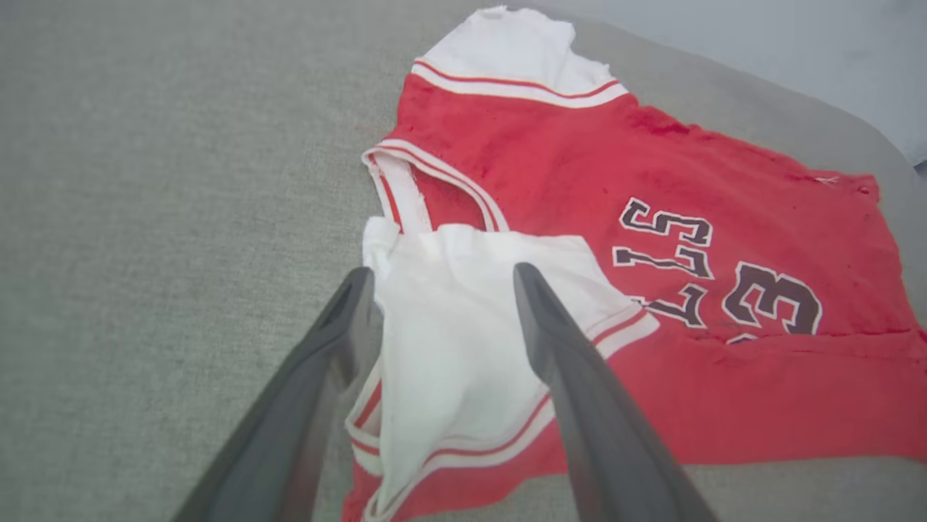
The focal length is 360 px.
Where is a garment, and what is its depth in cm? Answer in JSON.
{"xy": [458, 414], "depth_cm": 13.2}
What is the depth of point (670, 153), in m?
0.265
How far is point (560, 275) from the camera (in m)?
0.184
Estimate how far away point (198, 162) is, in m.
0.184
